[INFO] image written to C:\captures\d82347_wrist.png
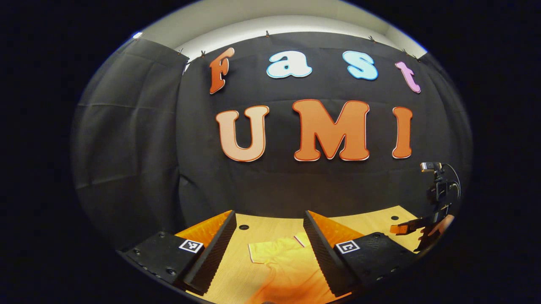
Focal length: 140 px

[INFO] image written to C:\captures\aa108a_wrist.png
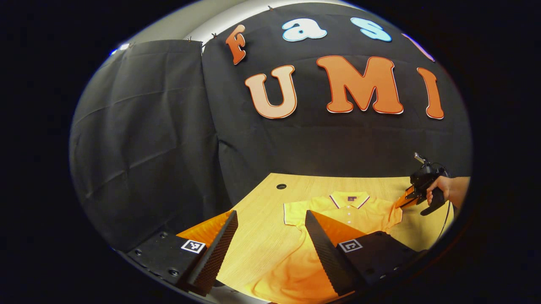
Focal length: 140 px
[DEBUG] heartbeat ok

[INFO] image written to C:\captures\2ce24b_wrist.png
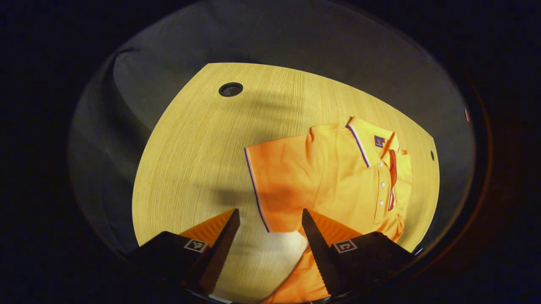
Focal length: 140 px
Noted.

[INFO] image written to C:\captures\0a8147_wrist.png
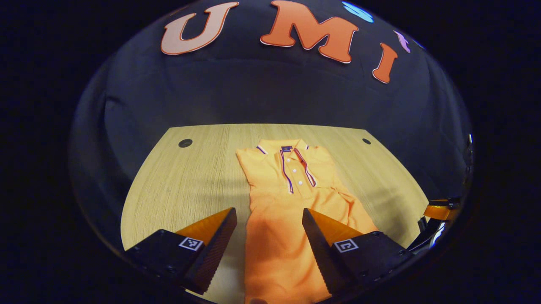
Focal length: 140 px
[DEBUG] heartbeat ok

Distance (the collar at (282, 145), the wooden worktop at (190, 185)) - 323 millimetres
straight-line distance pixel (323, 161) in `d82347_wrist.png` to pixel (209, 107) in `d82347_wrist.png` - 767 millimetres
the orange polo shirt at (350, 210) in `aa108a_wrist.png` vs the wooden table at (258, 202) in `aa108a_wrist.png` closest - the orange polo shirt
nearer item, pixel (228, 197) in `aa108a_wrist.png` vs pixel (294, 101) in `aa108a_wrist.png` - pixel (294, 101) in `aa108a_wrist.png`
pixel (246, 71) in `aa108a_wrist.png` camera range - 681 millimetres
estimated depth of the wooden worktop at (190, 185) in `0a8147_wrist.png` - 297 millimetres
